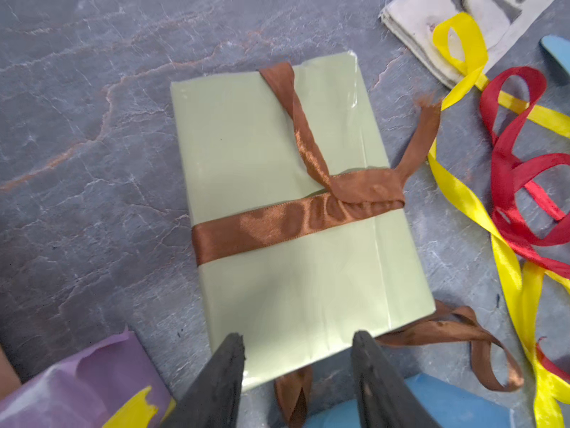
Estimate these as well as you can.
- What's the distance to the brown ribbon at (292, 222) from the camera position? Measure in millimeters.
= 143
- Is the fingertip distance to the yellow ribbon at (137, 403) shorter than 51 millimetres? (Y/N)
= N
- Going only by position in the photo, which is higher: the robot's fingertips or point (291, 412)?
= the robot's fingertips
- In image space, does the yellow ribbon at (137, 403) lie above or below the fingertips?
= below
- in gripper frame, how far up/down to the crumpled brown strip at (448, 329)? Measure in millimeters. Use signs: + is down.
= +90
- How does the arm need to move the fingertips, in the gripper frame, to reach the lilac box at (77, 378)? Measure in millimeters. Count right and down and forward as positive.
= (-92, +18, -1)
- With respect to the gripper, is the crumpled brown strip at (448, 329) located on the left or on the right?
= right
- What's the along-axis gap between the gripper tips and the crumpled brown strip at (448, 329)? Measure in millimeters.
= 78
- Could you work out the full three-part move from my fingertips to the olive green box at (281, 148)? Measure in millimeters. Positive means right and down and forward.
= (-7, -52, +90)
